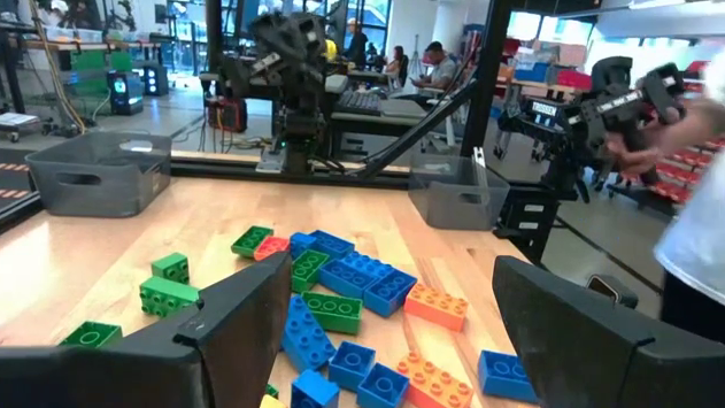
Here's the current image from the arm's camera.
Looking through the camera, pixel (144, 245) is about 19.5 inches away.
Pixel (288, 186) and pixel (136, 181) sit about 11.0 inches from each other.
When pixel (494, 330) and pixel (288, 186) are compared by camera distance, the farther is pixel (288, 186).
When pixel (457, 343) and pixel (136, 181) are compared by camera distance, the farther is pixel (136, 181).
The photo places pixel (481, 79) at a depth of 30.1 inches.
